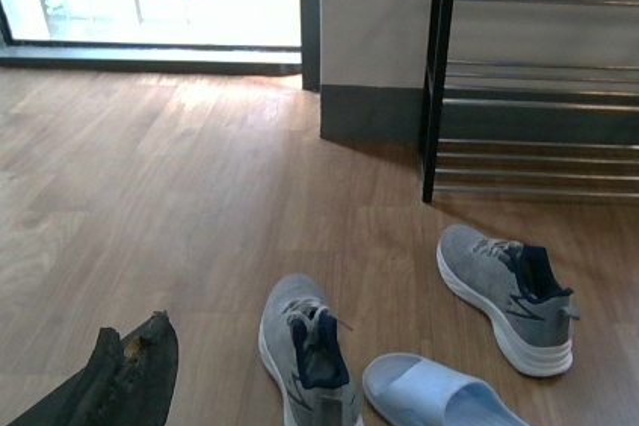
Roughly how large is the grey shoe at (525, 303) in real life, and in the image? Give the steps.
Physical size ≈ 22.9 cm
Edge pixels: (462, 226), (572, 360)
Size in the image = √((572 - 462)² + (360 - 226)²) = 173 px
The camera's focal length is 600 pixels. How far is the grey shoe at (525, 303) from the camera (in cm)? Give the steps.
Distance from the camera = focal length · physical size / size in the image = 600 · 22.9 / 173 = 79.4 cm
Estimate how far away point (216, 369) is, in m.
0.737
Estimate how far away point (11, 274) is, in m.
0.884
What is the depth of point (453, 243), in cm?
83.6
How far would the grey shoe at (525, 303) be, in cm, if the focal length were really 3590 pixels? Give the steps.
Distance from the camera = focal length · physical size / size in the image = 3590 · 22.9 / 173 = 475.2 cm
